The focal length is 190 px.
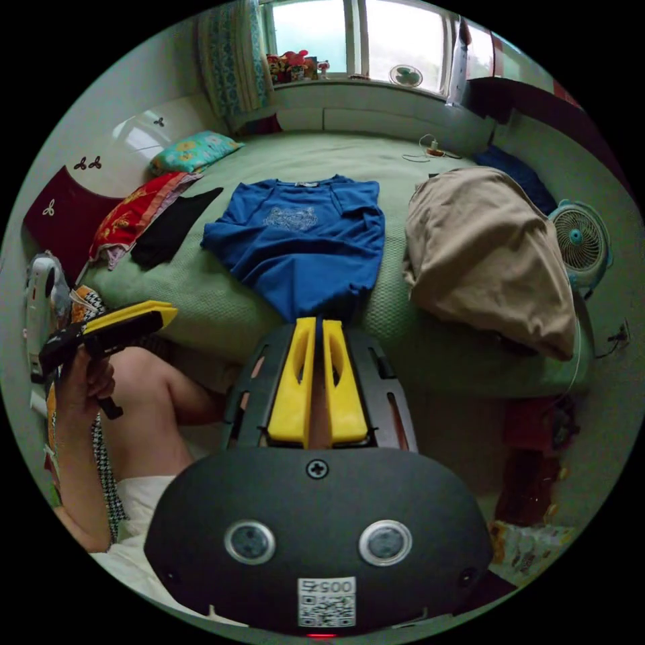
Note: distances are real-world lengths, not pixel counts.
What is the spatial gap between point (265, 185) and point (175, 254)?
1.272ft

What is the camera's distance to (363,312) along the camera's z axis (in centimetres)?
33.2

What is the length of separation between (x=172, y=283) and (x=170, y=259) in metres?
0.119

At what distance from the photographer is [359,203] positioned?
1.499 ft

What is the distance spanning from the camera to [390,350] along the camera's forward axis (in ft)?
1.073

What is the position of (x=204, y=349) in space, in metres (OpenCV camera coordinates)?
(-0.314, 0.061, 0.426)

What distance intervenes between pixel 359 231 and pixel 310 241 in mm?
125

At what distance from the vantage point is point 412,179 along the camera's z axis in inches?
22.64

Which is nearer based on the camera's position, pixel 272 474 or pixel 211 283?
pixel 272 474

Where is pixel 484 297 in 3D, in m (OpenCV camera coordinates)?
(0.192, -0.035, 0.176)

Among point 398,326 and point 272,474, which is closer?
point 272,474

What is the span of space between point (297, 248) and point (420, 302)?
275 millimetres

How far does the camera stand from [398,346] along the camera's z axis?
32.4 centimetres

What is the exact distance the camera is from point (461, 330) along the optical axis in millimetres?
305

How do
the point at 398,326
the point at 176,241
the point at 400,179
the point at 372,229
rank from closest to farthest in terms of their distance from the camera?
the point at 398,326
the point at 372,229
the point at 176,241
the point at 400,179

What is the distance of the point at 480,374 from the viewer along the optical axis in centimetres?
29.8

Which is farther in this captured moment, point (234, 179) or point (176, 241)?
point (234, 179)

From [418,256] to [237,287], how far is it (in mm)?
359

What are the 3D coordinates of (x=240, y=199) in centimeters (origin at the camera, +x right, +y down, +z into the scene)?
(-28.1, -41.5, 49.8)

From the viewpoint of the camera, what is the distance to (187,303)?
1.318 feet

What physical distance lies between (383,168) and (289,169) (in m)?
0.414

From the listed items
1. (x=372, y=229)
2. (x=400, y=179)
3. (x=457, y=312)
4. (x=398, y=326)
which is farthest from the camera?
(x=400, y=179)

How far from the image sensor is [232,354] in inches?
15.96
